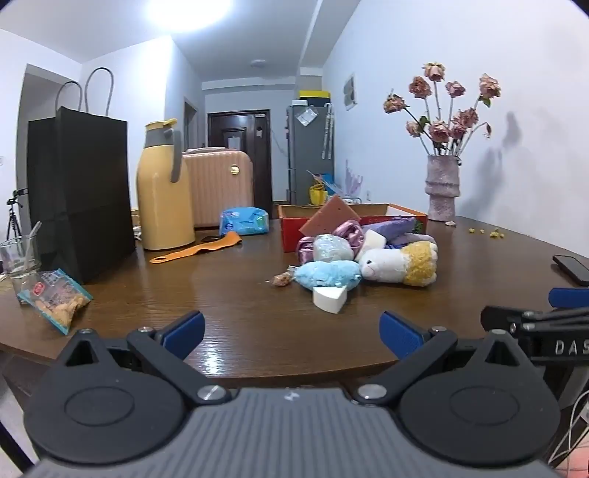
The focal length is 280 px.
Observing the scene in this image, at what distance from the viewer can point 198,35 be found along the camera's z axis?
246.5 cm

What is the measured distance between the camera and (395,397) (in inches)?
2.26

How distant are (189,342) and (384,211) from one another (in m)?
0.750

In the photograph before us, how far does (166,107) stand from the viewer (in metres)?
2.608

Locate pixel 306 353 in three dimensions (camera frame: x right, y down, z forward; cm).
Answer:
(1.2, 9.9, 24.0)

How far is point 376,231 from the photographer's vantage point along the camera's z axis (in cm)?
48.6

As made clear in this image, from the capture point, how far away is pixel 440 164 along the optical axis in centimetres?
83.2

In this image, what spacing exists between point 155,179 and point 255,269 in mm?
326

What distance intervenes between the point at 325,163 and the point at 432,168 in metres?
2.564

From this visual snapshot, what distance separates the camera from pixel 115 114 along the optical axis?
243.8 cm

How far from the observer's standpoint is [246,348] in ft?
0.822

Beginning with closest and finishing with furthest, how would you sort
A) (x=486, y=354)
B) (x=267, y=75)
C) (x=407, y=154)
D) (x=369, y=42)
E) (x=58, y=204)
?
(x=486, y=354), (x=58, y=204), (x=407, y=154), (x=369, y=42), (x=267, y=75)

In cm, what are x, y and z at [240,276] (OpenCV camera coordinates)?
(-8.5, 5.0, 43.8)

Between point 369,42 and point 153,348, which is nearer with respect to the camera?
point 153,348

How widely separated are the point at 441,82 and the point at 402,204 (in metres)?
0.821

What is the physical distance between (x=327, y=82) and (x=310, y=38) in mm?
770

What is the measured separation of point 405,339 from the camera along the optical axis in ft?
0.366

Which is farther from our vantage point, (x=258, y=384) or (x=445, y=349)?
(x=258, y=384)

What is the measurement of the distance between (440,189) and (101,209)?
997mm

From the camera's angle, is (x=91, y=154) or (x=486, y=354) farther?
(x=91, y=154)

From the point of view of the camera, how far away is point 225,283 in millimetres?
407

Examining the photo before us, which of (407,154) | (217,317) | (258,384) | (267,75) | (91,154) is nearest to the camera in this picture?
(258,384)

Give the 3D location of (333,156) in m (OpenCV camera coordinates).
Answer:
(0.504, -1.113, 3.298)
